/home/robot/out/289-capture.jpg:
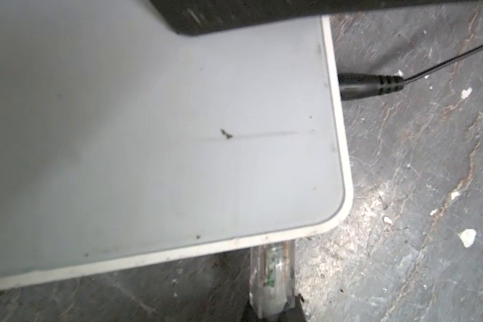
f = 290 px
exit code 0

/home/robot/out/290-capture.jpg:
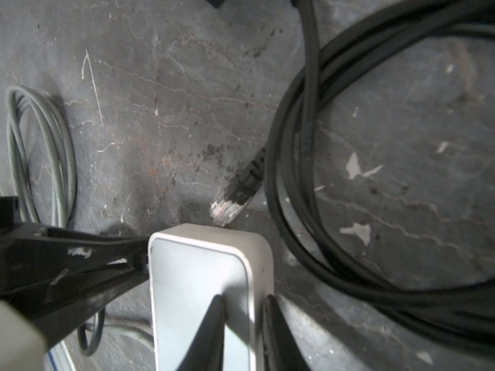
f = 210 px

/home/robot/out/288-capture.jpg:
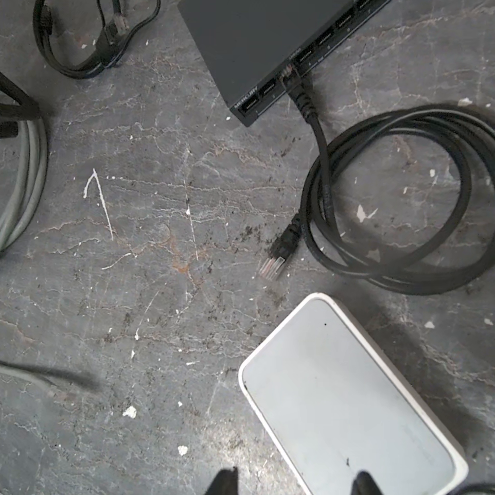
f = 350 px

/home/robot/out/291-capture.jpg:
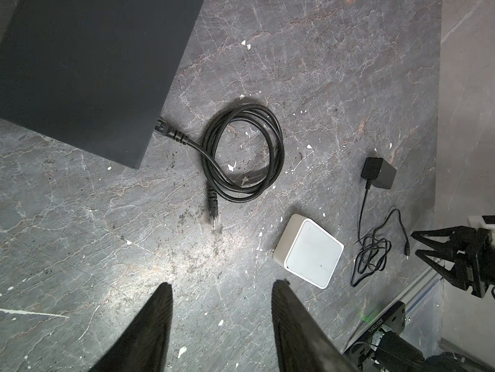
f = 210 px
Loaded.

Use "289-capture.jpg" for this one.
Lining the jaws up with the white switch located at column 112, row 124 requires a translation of 4.1 cm left and 6.1 cm up.
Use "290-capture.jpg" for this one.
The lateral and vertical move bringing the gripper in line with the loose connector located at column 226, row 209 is 0.8 cm left and 3.0 cm up.
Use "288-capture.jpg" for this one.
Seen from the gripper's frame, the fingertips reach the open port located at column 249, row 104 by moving 2.7 cm left, 8.7 cm up and 19.4 cm forward.
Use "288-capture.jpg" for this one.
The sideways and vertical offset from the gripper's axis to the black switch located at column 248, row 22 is 2.6 cm left and 13.1 cm up.
